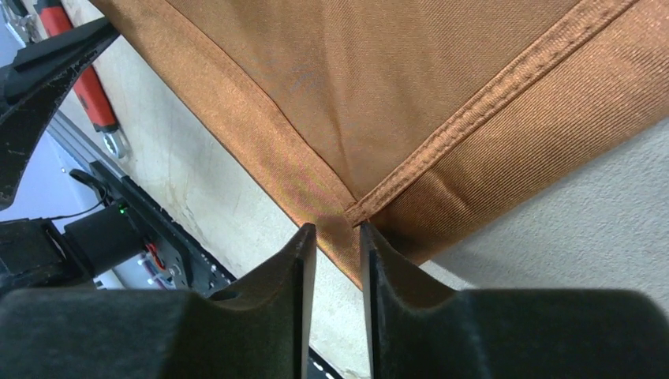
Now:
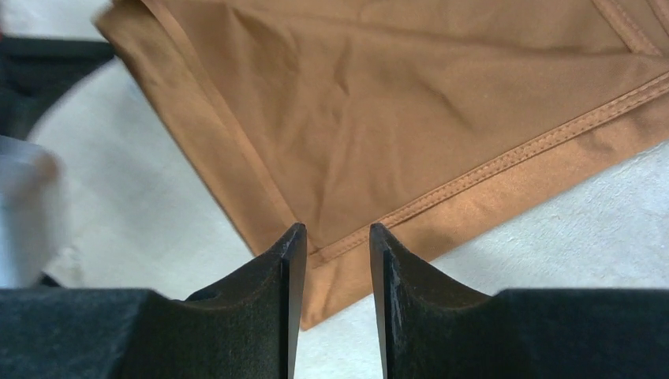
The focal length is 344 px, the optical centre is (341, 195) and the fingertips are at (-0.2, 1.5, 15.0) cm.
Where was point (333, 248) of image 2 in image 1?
[370, 198]
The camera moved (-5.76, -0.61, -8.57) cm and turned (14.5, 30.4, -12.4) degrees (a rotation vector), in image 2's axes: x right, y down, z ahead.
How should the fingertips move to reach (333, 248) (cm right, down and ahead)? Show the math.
Match in image 1: (370, 198)
Lens distortion: small
Without the rotation = (370, 198) rotated by (-14.5, -30.4, 12.4) degrees = (162, 279)
Shift in x = 162 - 333 = -171 px
Pixels from centre = 162 - 341 = -179 px
Depth = (focal length * move right - pixels from centre * move ahead) / shift = (344 * (-5.76) - (-179) * (-8.57)) / (-171) = (-1981.44 - 1534.03) / (-171) = -3515.47 / (-171) = 20.6 cm
Right of the camera = (x - centre x) * depth / focal length = (333 - 341) * 20.6 / 344 = -0.5 cm
Down from the camera = (y - centre y) * depth / focal length = (248 - 195) * 20.6 / 344 = 3.2 cm
Offset = (right, down, depth) - fingertips = (-0.5, 3.2, 20.6) - (-0.2, 1.5, 15.0) = (-0.3, 1.7, 5.6) cm
Between the fingers? no
